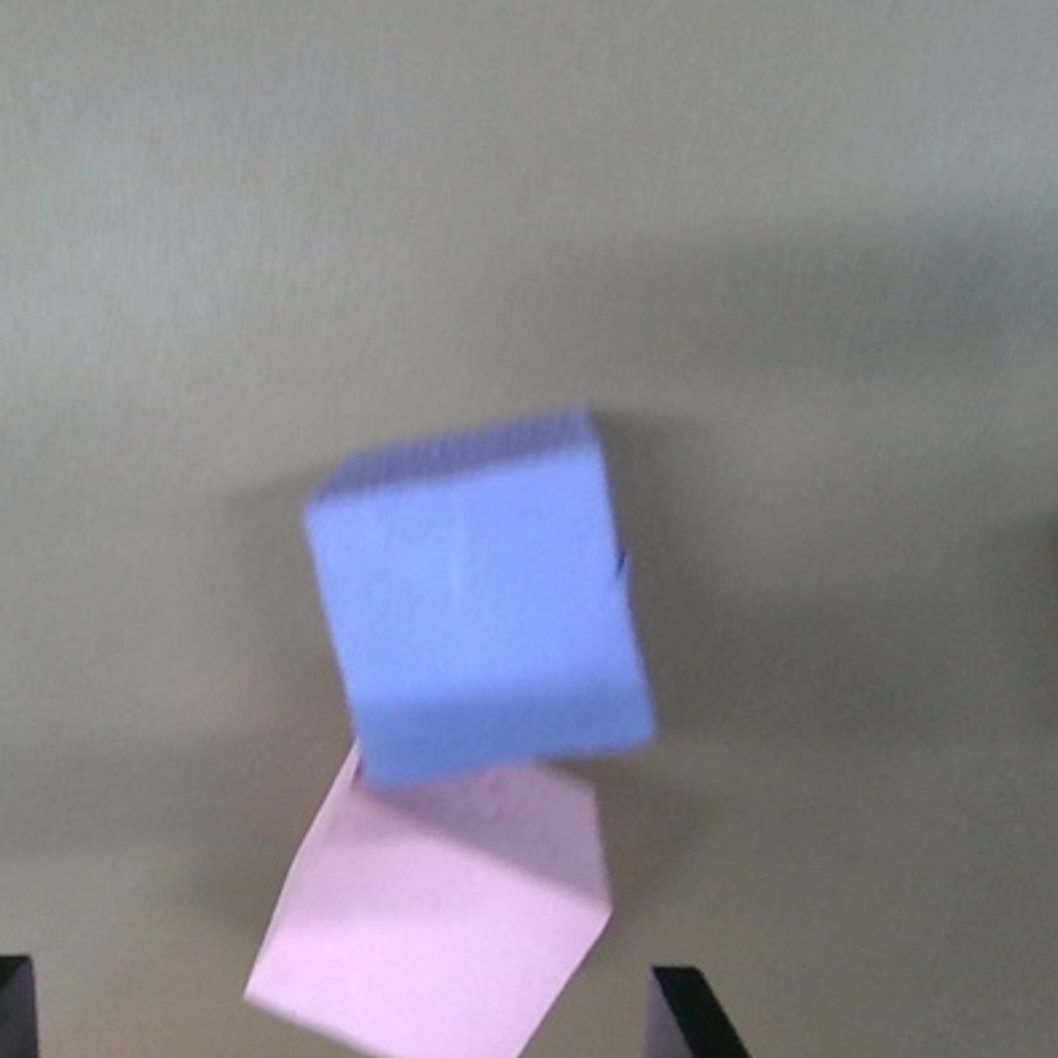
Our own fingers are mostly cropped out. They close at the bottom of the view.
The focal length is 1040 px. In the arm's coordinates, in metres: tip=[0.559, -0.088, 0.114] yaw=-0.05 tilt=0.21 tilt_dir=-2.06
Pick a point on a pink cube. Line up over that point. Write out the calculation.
Pink cube: at (432, 925)
Where the gripper would land: (384, 840)
Error right in the picture ≈ 0.010 m
Error up in the picture ≈ -0.021 m
Picture right, in the arm's axes = (cos(yaw), sin(yaw)) = (cos(-0.05), sin(-0.05)) = (0.999, -0.050)
Picture up, in the arm's axes = (-sin(yaw), cos(yaw)) = (0.050, 0.999)
Move = error right × picture right + error up × picture up = 0.010 × (0.999, -0.050) + (-0.021) × (0.050, 0.999) = (0.009, -0.021) m
Goal = tip + move = (0.559, -0.088) + (0.009, -0.021) = (0.568, -0.109) m
Distance to move = √(0.009² + (-0.021)²) = 0.023 m
Lined up to begin with (within 0.02 m)? 0.023 ≥ 0.02, so no
